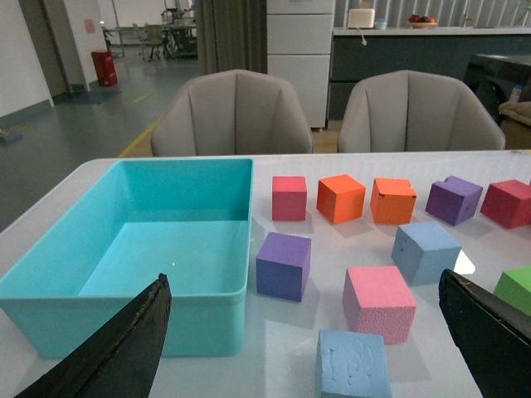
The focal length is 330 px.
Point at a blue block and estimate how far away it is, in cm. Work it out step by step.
Location: (425, 249)
Endpoints: (392, 253), (458, 253)
Apparent size = 458 − 392 = 66 px
Actual size ≈ 8.5 cm
Distance = focal length × actual size ÷ apparent size = 330 × 8.5 ÷ 66 = 42.5 cm
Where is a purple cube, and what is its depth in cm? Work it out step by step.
Location: (454, 196)
Endpoints: (430, 192), (476, 209)
Apparent size = √((476 − 430)² + (209 − 192)²) = 49 px
Actual size ≈ 8.2 cm
Distance = focal length × actual size ÷ apparent size = 330 × 8.2 ÷ 49 = 55.2 cm
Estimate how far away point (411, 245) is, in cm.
43.4
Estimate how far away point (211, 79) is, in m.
1.00
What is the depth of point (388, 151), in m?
1.05
